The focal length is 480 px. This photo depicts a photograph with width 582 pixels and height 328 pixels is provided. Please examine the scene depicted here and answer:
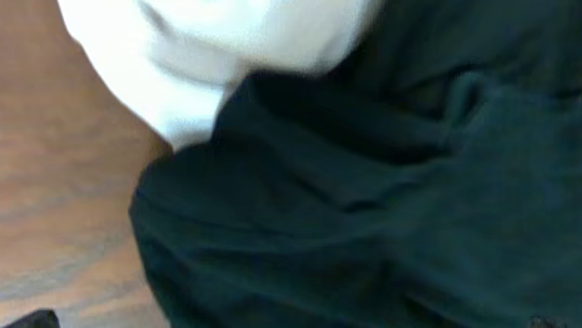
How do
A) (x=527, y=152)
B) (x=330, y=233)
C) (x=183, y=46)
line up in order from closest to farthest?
(x=183, y=46) < (x=330, y=233) < (x=527, y=152)

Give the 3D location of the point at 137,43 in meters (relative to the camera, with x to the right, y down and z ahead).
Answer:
(-0.061, -0.048, 0.192)

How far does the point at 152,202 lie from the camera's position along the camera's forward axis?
0.656 ft

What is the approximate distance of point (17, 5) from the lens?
0.23 meters

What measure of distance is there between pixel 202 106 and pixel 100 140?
0.207 ft

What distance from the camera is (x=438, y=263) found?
0.760ft

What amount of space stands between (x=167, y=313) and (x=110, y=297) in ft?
0.11

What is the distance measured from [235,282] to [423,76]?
12.0cm

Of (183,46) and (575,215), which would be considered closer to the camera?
(183,46)

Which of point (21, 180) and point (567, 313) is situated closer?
point (21, 180)

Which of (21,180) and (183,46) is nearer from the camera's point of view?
(183,46)

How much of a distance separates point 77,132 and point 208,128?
0.224ft

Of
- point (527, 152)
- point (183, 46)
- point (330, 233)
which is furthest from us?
point (527, 152)

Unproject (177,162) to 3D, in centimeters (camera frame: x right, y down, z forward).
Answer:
(-4.7, -0.1, 20.1)

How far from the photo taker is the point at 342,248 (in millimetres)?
217

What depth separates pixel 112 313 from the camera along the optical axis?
0.23 m

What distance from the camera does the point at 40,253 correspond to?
8.63 inches

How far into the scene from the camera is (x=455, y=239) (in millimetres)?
225

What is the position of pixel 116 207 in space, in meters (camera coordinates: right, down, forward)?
(-0.084, 0.021, 0.230)

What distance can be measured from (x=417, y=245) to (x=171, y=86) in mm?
132

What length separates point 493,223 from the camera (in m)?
0.23

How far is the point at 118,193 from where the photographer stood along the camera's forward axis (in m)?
0.23

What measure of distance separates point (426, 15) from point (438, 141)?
0.05m
